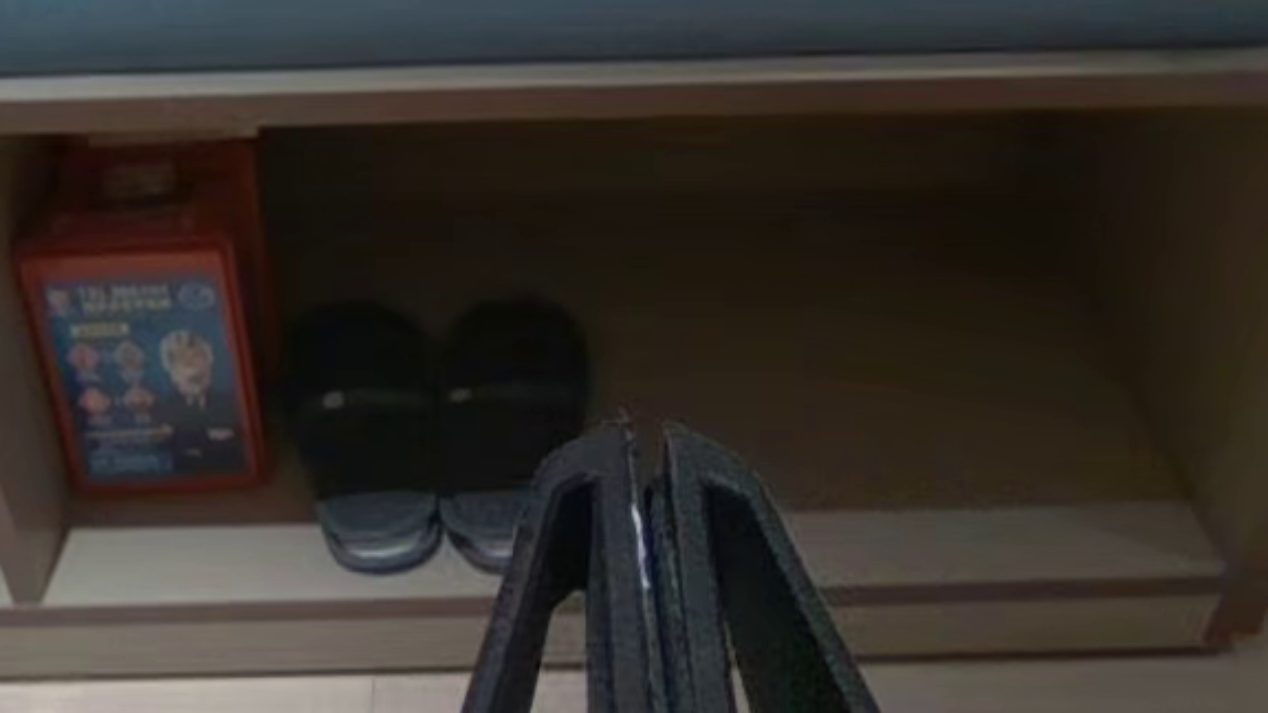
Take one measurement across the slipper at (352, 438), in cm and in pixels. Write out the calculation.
Physical size ~ 10.3 cm
Endpoints: (292, 441), (437, 436)
Apparent size = sqrt((437 - 292)**2 + (441 - 436)**2) = 145 px
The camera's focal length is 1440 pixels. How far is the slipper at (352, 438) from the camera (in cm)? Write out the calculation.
Depth = focal length * physical size / apparent size = 1440 * 10.3 / 145 = 102.3 cm
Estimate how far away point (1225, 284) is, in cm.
93.8
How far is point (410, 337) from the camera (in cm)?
109.6
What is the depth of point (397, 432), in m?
1.003
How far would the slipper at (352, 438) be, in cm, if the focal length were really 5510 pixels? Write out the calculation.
Depth = focal length * physical size / apparent size = 5510 * 10.3 / 145 = 391.4 cm
